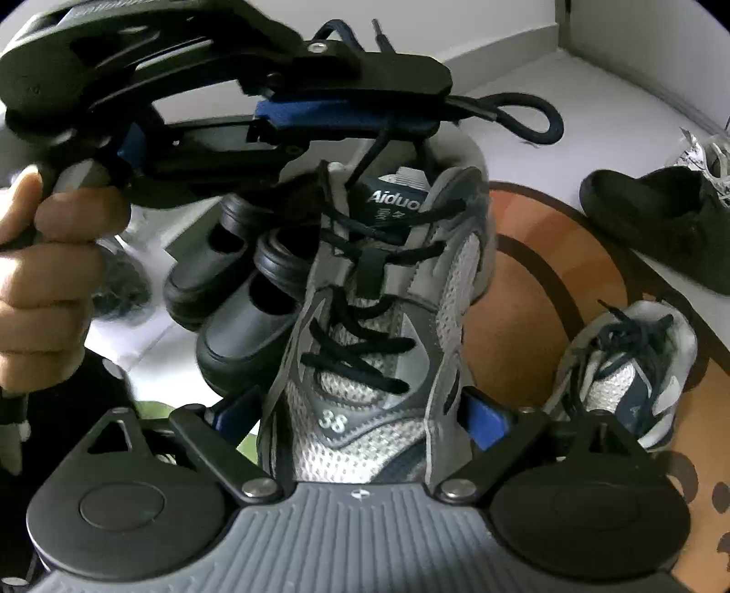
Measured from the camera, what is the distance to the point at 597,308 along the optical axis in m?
0.279

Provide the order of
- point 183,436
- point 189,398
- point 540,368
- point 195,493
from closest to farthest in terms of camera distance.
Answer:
point 195,493 < point 183,436 < point 540,368 < point 189,398

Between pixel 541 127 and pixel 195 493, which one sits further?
pixel 541 127

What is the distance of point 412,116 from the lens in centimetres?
12.3

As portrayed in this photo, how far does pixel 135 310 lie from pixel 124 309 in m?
0.018

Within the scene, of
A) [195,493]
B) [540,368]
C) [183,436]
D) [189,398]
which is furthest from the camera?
[189,398]

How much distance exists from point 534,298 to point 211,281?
1.062 ft

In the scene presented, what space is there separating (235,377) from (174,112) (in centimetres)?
30.5

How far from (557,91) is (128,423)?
0.704 meters

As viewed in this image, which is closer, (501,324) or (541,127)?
(501,324)

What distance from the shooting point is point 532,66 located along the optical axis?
19.95 inches

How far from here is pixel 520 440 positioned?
0.235 ft

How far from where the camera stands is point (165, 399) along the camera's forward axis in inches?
14.20

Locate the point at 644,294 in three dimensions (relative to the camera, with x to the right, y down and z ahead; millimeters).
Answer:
(306, -14, 268)

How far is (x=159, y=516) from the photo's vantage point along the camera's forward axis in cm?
4.3

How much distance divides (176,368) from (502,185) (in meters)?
0.472

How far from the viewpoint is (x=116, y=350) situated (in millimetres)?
429

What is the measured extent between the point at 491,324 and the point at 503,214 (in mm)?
144

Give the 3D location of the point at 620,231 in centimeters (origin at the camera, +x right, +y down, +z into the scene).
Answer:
(28.6, -8.4, 28.4)

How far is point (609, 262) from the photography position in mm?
295

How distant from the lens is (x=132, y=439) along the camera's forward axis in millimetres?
64

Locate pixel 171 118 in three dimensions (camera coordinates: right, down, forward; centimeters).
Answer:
(-21.8, -21.8, 29.9)

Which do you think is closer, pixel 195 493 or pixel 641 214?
pixel 195 493
